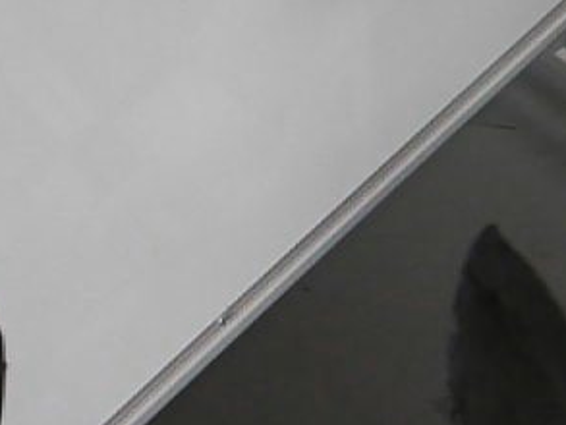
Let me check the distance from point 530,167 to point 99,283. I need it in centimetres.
97.2

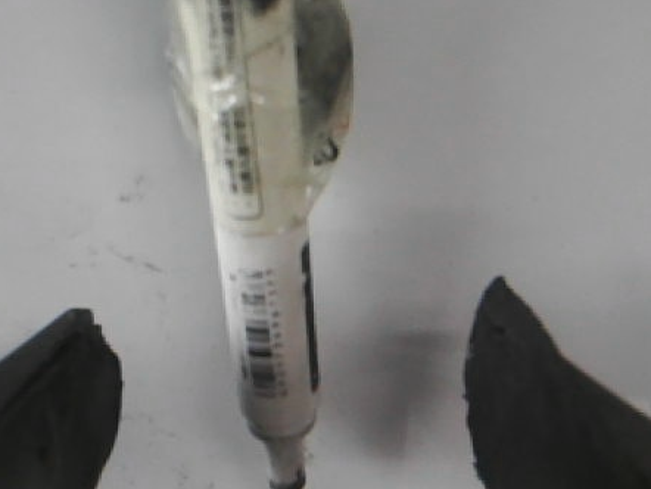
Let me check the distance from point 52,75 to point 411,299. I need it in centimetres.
7.8

